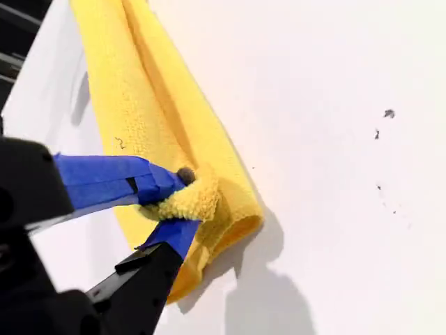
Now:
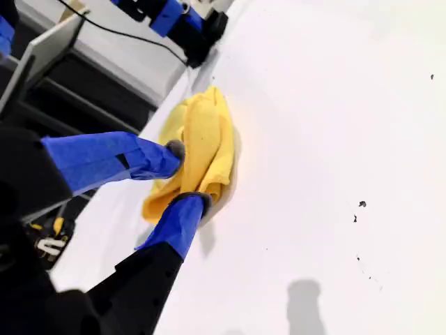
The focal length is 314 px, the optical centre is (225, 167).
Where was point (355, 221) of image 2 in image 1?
[377, 138]
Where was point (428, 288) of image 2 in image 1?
out of view
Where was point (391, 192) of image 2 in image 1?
[431, 100]
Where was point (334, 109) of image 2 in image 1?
out of view
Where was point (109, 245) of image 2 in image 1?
[64, 146]
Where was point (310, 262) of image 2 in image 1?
[315, 184]
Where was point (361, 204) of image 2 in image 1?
[387, 114]
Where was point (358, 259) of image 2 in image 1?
[379, 188]
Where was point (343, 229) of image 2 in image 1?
[359, 147]
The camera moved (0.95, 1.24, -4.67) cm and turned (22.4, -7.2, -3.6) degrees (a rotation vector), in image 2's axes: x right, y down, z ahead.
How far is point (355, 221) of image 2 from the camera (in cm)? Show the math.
Match in image 1: (377, 138)
Lens distortion: small
Without the rotation = (377, 138) rotated by (-22.4, 7.2, 3.6) degrees = (436, 279)
Parallax in x = 436 - 355 = 81 px
Pixels from centre = 436 - 225 = 211 px
Depth = (focal length · move right - pixels from centre · move ahead) / parallax = (314 · 0.95 - 211 · (-4.67)) / 81 = (298.3 - (-985.37)) / 81 = 1283.67 / 81 = 15.8 cm
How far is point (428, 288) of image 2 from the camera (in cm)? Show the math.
Match in image 1: out of view, so can't triangulate
Depth ≈ 12.0 cm
